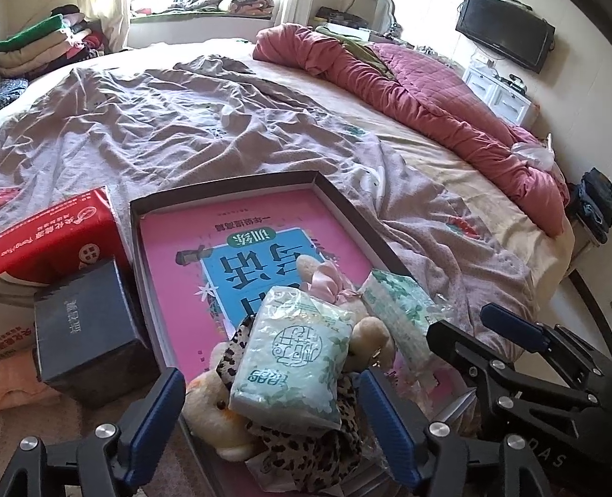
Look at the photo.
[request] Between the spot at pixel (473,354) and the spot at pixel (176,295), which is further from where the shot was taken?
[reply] the spot at pixel (176,295)
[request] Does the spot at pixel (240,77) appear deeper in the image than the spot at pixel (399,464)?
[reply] yep
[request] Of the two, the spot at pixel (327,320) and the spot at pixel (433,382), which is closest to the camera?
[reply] the spot at pixel (327,320)
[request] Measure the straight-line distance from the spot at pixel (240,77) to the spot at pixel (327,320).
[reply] 68.9 centimeters
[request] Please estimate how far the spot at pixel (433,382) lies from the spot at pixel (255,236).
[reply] 22.0 centimeters
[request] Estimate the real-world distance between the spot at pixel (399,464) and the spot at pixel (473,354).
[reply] 7.7 centimeters
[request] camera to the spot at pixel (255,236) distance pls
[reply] 28.8 centimeters
